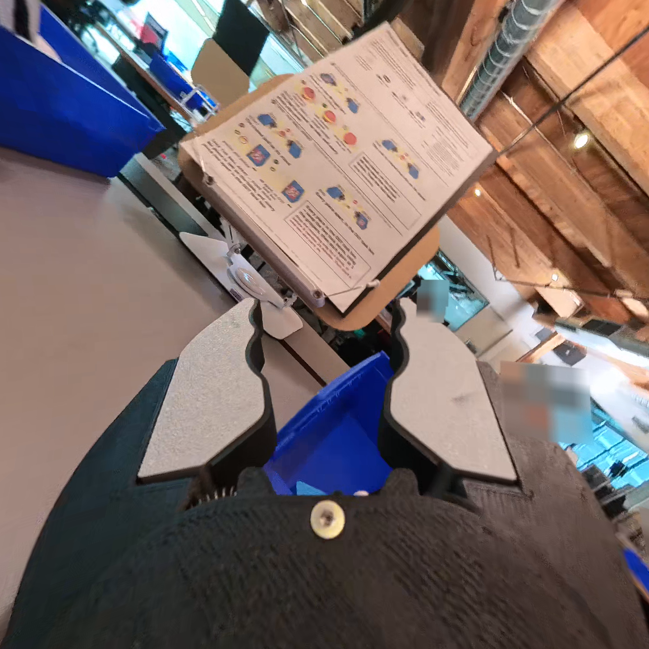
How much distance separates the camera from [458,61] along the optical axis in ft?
9.39

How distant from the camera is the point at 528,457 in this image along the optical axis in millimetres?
64

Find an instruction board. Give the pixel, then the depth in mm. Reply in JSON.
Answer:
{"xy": [336, 166], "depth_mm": 404}

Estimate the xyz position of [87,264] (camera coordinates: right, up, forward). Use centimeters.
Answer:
(-20.7, 5.3, 25.5)

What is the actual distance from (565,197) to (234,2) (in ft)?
13.73

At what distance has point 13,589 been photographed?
11.1 cm

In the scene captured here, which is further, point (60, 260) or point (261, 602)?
point (60, 260)

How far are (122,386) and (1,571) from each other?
0.337ft

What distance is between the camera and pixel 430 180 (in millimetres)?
444

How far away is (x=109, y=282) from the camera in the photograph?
25.9cm

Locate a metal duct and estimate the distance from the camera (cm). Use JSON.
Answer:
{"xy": [512, 36], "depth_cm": 197.5}

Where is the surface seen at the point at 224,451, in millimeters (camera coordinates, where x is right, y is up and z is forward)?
(-22, -28, 65)

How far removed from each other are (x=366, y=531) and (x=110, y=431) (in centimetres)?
6.2

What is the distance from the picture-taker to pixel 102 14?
3.56 m

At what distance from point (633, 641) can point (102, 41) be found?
6407 millimetres

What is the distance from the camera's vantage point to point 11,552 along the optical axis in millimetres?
117

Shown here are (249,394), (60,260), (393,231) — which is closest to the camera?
(249,394)

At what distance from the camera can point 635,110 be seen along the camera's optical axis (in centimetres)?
236.3

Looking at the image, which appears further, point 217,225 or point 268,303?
point 217,225
